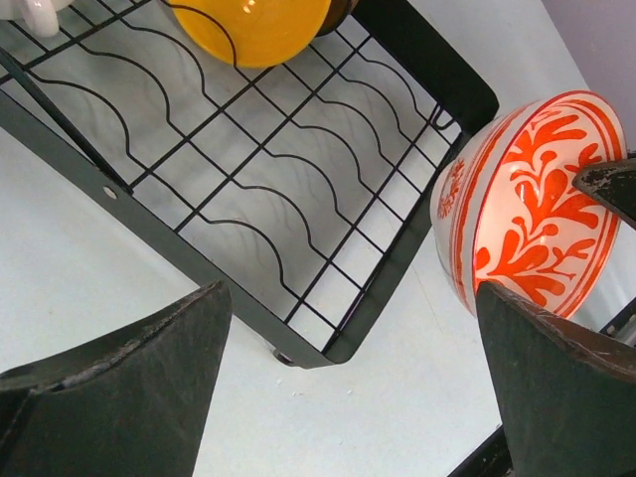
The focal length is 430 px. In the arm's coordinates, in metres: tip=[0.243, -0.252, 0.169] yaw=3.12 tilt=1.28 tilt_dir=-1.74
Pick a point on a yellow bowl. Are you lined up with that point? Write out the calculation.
Yellow bowl: pixel (273, 27)
Going straight down, the gripper lands at: (272, 327)
Offset right in the picture ≈ -0.012 m
Offset up in the picture ≈ 0.215 m
Picture right, in the arm's axes = (cos(yaw), sin(yaw)) = (cos(3.12), sin(3.12)) = (-1.000, 0.022)
Picture up, in the arm's axes = (-sin(yaw), cos(yaw)) = (-0.022, -1.000)
Move = offset right × picture right + offset up × picture up = -0.012 × (-1.000, 0.022) + 0.215 × (-0.022, -1.000) = (0.007, -0.215) m
Goal = tip + move = (0.243, -0.252) + (0.007, -0.215) = (0.250, -0.467) m
Length of the move = √(0.007² + (-0.215)²) = 0.215 m
Lined up (within 0.02 m)? 0.215 ≥ 0.02, so no
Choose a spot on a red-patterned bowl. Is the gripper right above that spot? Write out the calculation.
Red-patterned bowl: pixel (525, 231)
Going straight down, the gripper lands at: (272, 327)
Offset right in the picture ≈ 0.100 m
Offset up in the picture ≈ 0.043 m
Picture right, in the arm's axes = (cos(yaw), sin(yaw)) = (cos(3.12), sin(3.12)) = (-1.000, 0.022)
Picture up, in the arm's axes = (-sin(yaw), cos(yaw)) = (-0.022, -1.000)
Move = offset right × picture right + offset up × picture up = 0.100 × (-1.000, 0.022) + 0.043 × (-0.022, -1.000) = (-0.101, -0.041) m
Goal = tip + move = (0.243, -0.252) + (-0.101, -0.041) = (0.142, -0.293) m
Length of the move = √((-0.101)² + (-0.041)²) = 0.109 m
Lined up (within 0.02 m)? 0.109 ≥ 0.02, so no
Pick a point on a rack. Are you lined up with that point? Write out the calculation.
Rack: pixel (261, 168)
Going straight down, the gripper lands at: (272, 327)
Offset right in the picture ≈ -0.004 m
Offset up in the picture ≈ 0.119 m
Picture right, in the arm's axes = (cos(yaw), sin(yaw)) = (cos(3.12), sin(3.12)) = (-1.000, 0.022)
Picture up, in the arm's axes = (-sin(yaw), cos(yaw)) = (-0.022, -1.000)
Move = offset right × picture right + offset up × picture up = -0.004 × (-1.000, 0.022) + 0.119 × (-0.022, -1.000) = (0.001, -0.119) m
Goal = tip + move = (0.243, -0.252) + (0.001, -0.119) = (0.244, -0.371) m
Length of the move = √(0.001² + (-0.119)²) = 0.119 m
Lined up (within 0.02 m)? 0.119 ≥ 0.02, so no
